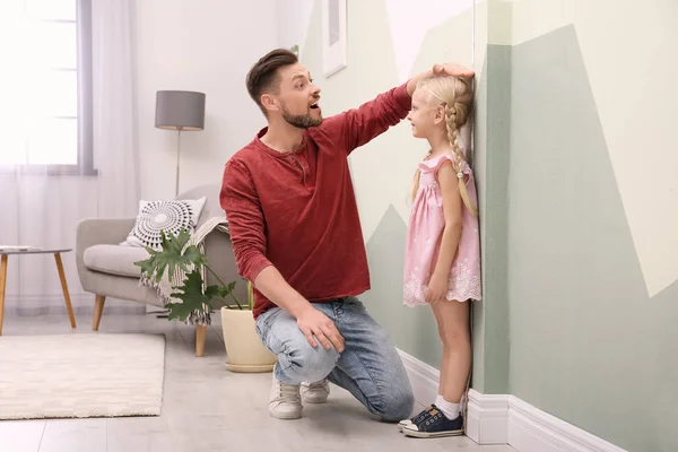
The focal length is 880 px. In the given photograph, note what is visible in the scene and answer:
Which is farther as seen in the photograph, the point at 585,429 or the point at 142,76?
the point at 142,76

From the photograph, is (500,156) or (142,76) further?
(142,76)

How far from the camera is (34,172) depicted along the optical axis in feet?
17.1

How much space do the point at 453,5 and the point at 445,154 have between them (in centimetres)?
45

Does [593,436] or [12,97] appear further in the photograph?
[12,97]

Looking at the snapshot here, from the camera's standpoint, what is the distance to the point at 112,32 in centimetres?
531

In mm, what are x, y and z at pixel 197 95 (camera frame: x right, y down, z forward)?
(-833, -766, 5145)

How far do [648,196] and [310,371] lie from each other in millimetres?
1096

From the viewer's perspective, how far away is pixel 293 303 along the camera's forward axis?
2312mm

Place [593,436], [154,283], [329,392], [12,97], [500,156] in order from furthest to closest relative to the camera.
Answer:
1. [12,97]
2. [154,283]
3. [329,392]
4. [500,156]
5. [593,436]

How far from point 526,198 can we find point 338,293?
0.69 m

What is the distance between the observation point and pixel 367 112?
8.43ft

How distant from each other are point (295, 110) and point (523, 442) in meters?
1.10

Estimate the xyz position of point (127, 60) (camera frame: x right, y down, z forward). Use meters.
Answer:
(-1.29, -1.01, 5.32)

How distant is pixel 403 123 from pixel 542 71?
871 mm

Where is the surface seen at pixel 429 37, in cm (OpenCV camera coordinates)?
(27, -56, 260)

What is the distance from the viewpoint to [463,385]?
225 cm

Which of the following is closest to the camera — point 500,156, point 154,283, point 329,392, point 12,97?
point 500,156

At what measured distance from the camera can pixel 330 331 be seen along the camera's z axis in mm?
2289

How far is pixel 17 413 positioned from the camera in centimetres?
252

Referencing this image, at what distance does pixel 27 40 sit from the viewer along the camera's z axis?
5.23 metres

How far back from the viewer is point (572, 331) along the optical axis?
73.1 inches

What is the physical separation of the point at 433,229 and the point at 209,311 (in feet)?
5.40
